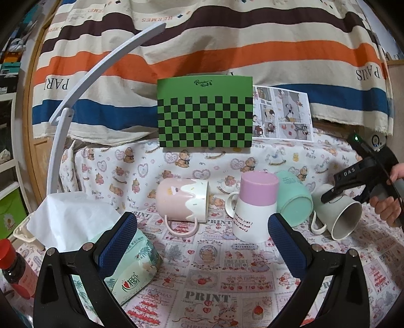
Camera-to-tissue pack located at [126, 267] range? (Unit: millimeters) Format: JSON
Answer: {"answer_mm": 136}
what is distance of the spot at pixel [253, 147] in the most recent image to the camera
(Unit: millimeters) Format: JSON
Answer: {"answer_mm": 295}
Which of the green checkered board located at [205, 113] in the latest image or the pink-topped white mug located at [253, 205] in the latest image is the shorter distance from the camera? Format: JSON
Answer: {"answer": "pink-topped white mug"}
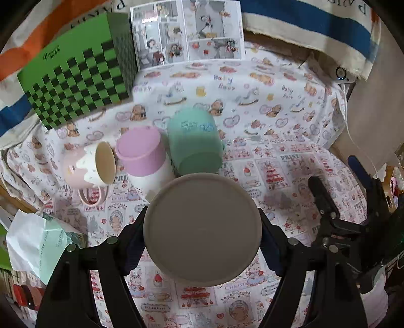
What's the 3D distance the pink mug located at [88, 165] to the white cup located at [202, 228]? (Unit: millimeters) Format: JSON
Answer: {"answer_mm": 225}
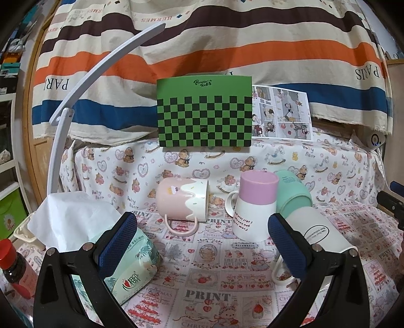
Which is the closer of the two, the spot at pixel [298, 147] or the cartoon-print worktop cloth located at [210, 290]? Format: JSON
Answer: {"answer": "cartoon-print worktop cloth located at [210, 290]"}
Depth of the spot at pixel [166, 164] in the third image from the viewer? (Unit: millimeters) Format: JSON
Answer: {"answer_mm": 314}
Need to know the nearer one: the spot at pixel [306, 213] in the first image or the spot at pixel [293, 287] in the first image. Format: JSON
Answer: {"answer": "spot at pixel [293, 287] in the first image"}
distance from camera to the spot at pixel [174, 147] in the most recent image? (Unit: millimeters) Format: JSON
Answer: {"answer_mm": 307}
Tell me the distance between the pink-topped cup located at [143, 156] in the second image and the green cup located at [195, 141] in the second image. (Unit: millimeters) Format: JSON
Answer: {"answer_mm": 79}
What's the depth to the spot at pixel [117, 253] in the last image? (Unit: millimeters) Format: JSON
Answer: {"answer_mm": 72}
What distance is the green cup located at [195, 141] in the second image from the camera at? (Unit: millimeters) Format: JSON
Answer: {"answer_mm": 220}
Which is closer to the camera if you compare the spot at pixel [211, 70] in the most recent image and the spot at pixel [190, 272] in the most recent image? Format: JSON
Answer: {"answer": "spot at pixel [190, 272] in the most recent image"}
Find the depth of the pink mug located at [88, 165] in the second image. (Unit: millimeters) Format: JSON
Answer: {"answer_mm": 208}
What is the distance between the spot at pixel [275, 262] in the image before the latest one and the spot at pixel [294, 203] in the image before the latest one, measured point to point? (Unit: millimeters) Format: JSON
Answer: {"answer_mm": 221}
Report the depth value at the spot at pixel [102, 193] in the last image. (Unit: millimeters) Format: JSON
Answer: {"answer_mm": 370}
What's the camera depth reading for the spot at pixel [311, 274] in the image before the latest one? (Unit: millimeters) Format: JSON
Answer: {"answer_mm": 165}
